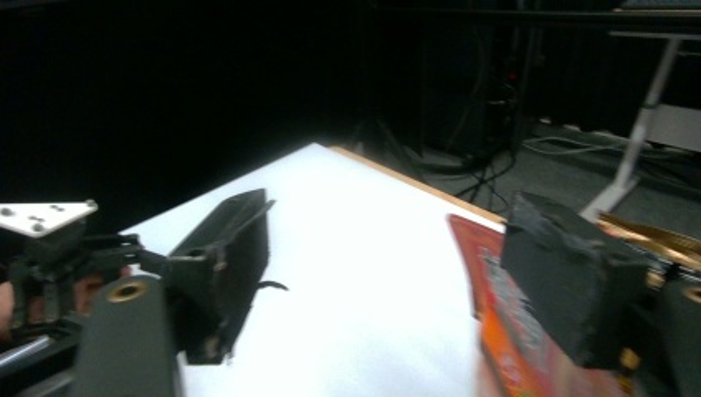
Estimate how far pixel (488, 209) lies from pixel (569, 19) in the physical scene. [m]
0.83
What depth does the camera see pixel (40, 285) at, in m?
0.33
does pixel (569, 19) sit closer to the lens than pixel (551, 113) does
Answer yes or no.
yes
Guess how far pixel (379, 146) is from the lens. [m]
1.85
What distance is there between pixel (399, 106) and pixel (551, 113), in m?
1.01
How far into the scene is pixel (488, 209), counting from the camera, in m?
1.57
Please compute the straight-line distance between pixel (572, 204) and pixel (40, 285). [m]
1.74
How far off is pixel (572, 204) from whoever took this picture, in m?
1.54
